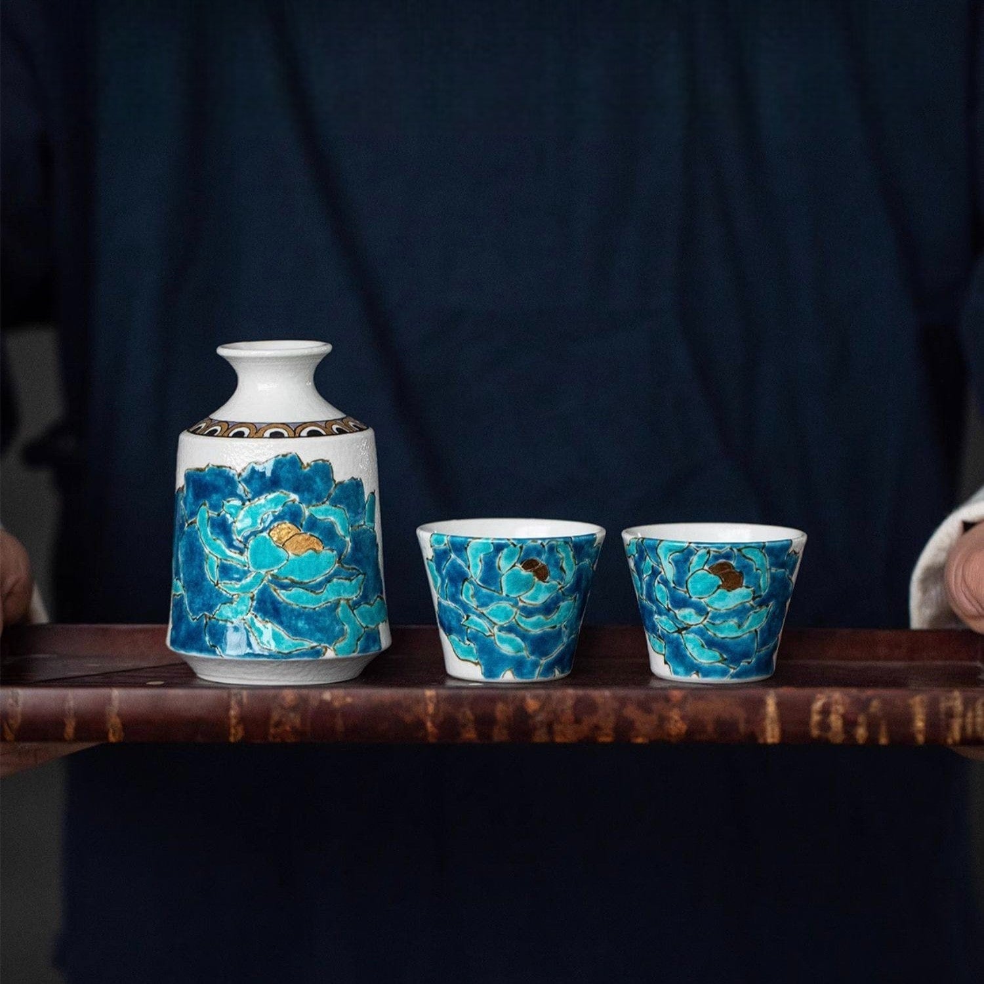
Q: distance between the ceramic sake bottle at pixel (277, 531) and the sake cup at pixel (510, 594)? Answer in a sentence.
It's about 93 mm.
Camera-to-ceramic sake bottle range? Answer in a sentence.
I'd estimate 800 mm.
Looking at this photo, what's the depth of the cup rim at pixel (714, 533)? Answer in a sentence.
That's 878 mm.
distance camera the sake cup at pixel (510, 594)
Answer in a sentence.
The sake cup at pixel (510, 594) sits about 811 mm away.
Need depth of pixel (874, 655) from the camera. Answer in a sentence.
Its depth is about 879 mm.
How far away does pixel (172, 813) sit from the point where this was shot? Answer in a sentence.
Pixel (172, 813) sits about 1094 mm away.
